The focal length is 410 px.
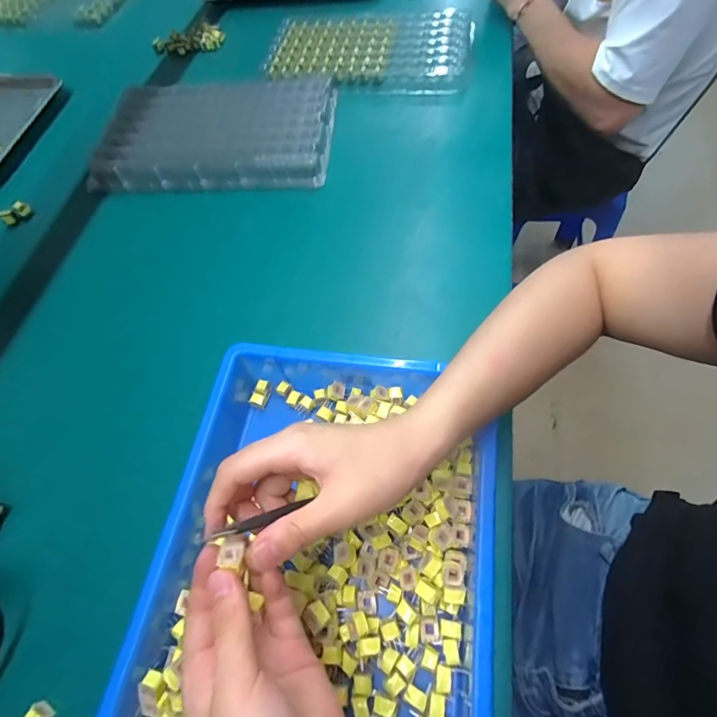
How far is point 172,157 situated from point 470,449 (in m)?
0.566

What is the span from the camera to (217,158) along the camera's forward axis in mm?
566

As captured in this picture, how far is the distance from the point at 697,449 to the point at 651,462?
0.102 m

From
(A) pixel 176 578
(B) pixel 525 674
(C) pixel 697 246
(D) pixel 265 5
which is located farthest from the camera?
(D) pixel 265 5

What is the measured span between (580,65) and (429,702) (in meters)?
0.801

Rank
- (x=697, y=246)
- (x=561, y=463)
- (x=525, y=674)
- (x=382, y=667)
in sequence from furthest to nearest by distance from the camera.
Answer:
(x=561, y=463) → (x=525, y=674) → (x=382, y=667) → (x=697, y=246)

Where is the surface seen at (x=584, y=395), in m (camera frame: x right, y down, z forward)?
(0.609, 0.099, 1.092)

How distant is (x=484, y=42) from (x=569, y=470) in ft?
3.333

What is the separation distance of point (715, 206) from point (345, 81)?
5.122ft

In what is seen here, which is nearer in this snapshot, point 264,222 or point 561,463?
point 264,222

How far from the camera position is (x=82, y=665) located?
43.4cm

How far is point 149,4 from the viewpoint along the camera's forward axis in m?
0.847

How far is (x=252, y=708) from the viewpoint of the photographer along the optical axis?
0.184 metres

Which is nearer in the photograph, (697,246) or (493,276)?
(697,246)

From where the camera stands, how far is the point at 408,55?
2.170 ft

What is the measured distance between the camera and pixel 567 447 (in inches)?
44.07

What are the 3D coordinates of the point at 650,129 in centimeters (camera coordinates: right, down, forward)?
(50.4, -39.6, 70.0)

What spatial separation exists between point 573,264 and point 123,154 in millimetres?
610

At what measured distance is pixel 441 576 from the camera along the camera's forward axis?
0.308 metres

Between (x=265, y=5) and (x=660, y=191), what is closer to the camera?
(x=265, y=5)

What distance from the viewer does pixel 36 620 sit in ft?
1.407

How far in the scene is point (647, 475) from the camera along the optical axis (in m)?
1.043

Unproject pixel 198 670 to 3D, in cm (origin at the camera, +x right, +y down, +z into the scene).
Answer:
(-8.6, 16.7, 21.6)
